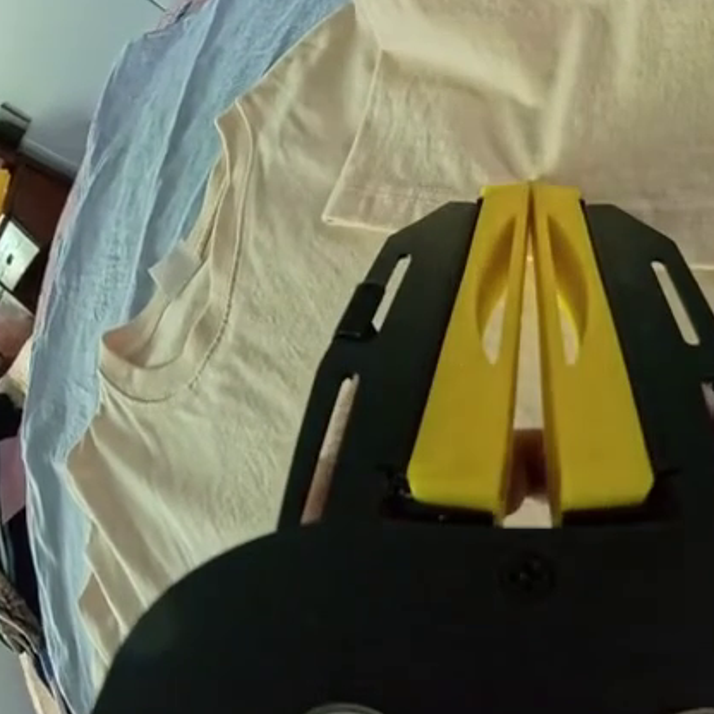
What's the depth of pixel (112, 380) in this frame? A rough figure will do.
0.40 m
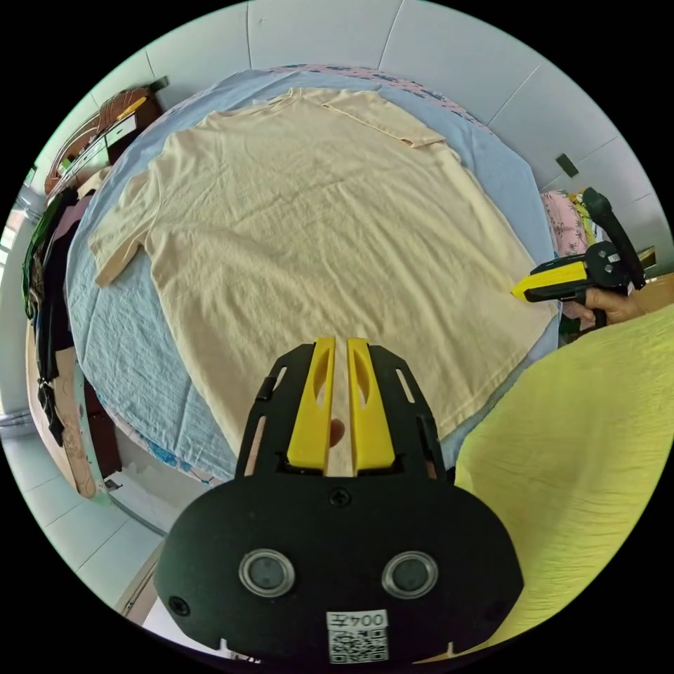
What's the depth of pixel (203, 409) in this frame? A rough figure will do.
0.21 m
